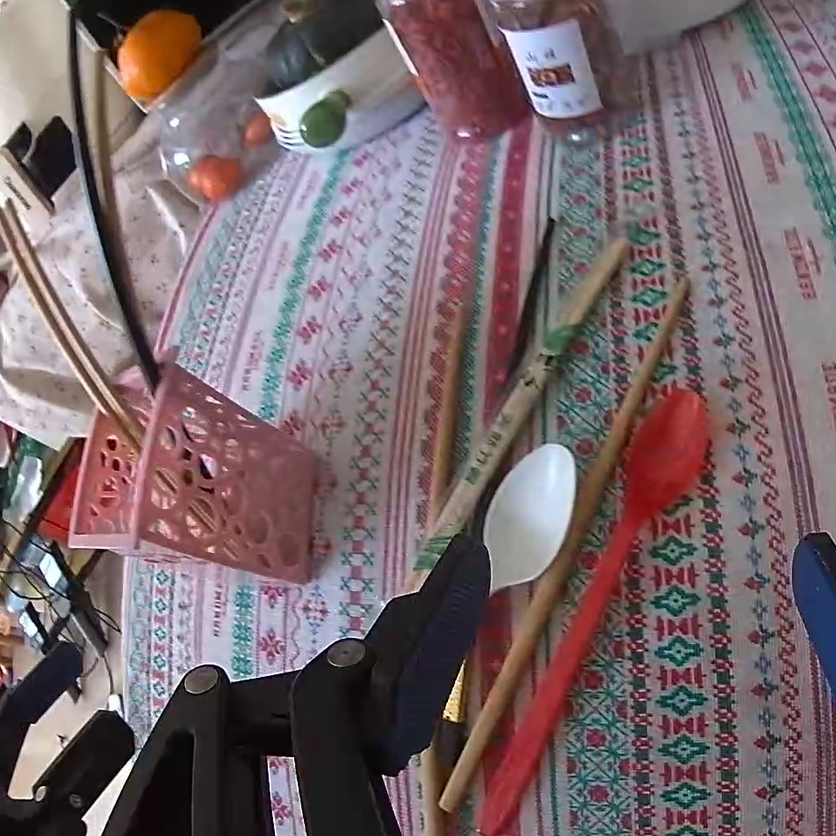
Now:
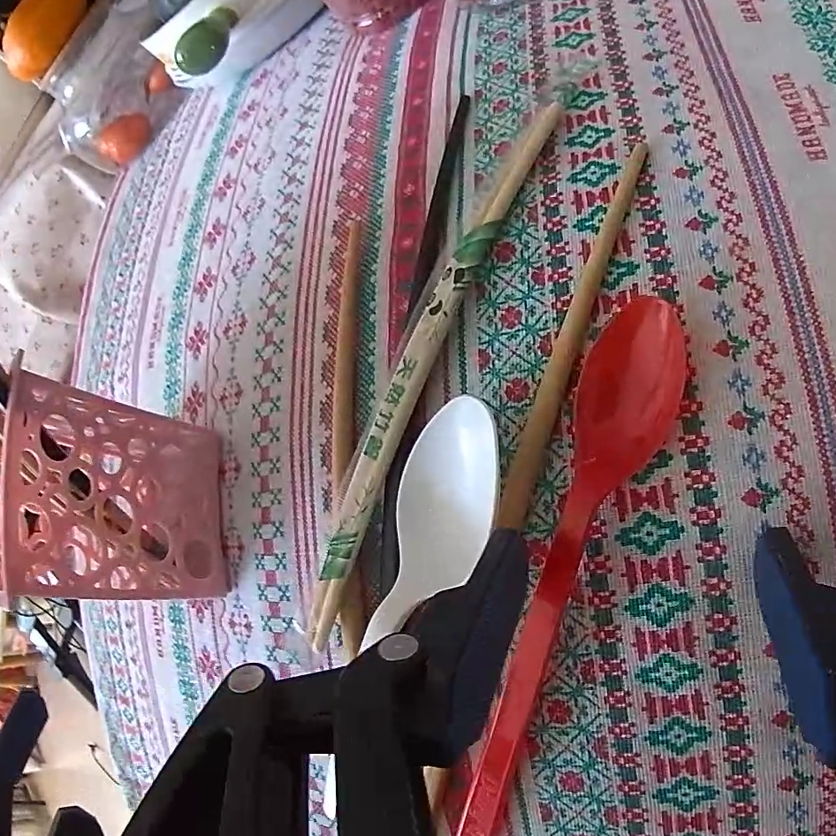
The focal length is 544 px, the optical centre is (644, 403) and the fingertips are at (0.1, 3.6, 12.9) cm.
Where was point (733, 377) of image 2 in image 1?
[738, 449]
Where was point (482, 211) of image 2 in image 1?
[565, 315]
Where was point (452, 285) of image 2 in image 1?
[543, 367]
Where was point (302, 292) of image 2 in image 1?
[408, 353]
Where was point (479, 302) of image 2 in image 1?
[559, 382]
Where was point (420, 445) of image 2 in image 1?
[512, 478]
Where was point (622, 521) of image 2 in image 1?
[654, 541]
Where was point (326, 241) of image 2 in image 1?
[431, 316]
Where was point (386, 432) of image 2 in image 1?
[485, 465]
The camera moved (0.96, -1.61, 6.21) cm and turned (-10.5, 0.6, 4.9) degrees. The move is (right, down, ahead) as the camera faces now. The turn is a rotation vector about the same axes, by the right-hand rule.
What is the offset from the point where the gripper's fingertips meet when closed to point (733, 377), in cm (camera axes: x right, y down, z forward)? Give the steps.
Match in image 1: (738, 449)
Lens distortion: small
Corrected for the turn = (738, 449) rotated by (10.5, -0.6, -4.9) degrees = (732, 341)
Parallax in y = 341 - 377 = -36 px
Pixels from centre = 341 - 403 = -62 px
Depth = (focal length · move down - pixels from centre · move ahead) / parallax = (544 · (-1.61) - (-62) · 6.21) / (-36) = (-875.84 - (-385.02)) / (-36) = -490.82 / (-36) = 13.6 cm
Right of the camera = (x - centre x) · depth / focal length = (733 - 644) · 13.6 / 544 = 2.2 cm
Down from the camera = (y - centre y) · depth / focal length = (377 - 403) · 13.6 / 544 = -0.6 cm
From the fingertips = (right, down, depth) - fingertips = (2.2, -0.6, 13.6) - (0.1, 3.6, 12.9) = (2.1, -4.2, 0.7) cm
Would closing now pinch that exact spot? no
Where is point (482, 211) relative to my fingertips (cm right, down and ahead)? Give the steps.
Match in image 1: (565, 315)
Lens distortion: too large to triangulate
Depth by eye ≈ 15.4 cm
Right of the camera ≈ -5.0 cm
Down from the camera ≈ -5.9 cm
From the fingertips = (right, down, depth) - fingertips = (-5.0, -5.9, 15.4) - (0.1, 3.6, 12.9) = (-5.1, -9.5, 2.5) cm
Would closing now pinch that exact spot? no
